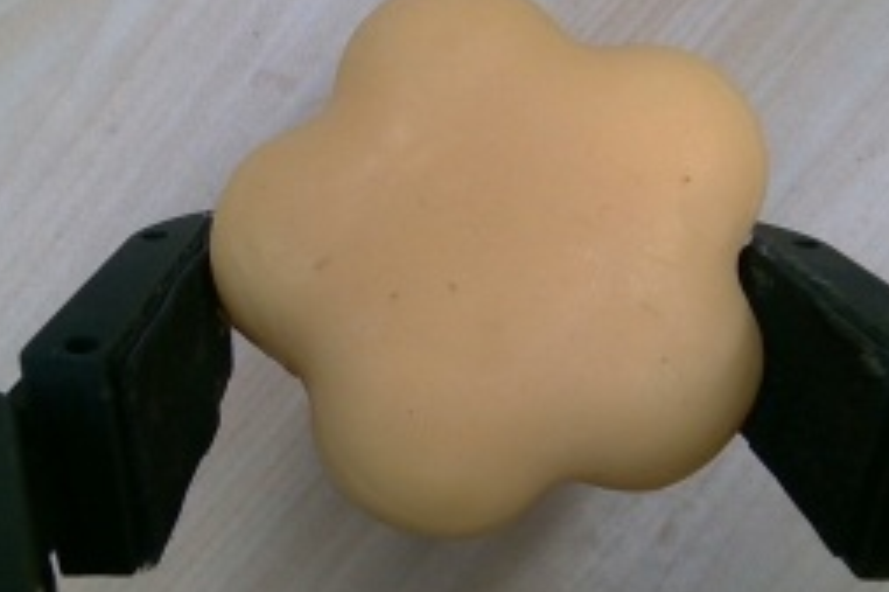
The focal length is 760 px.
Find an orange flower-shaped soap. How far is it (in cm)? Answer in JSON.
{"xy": [477, 236], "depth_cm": 8.1}
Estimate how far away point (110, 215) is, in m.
0.149
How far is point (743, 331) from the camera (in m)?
0.084
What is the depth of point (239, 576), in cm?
14.2
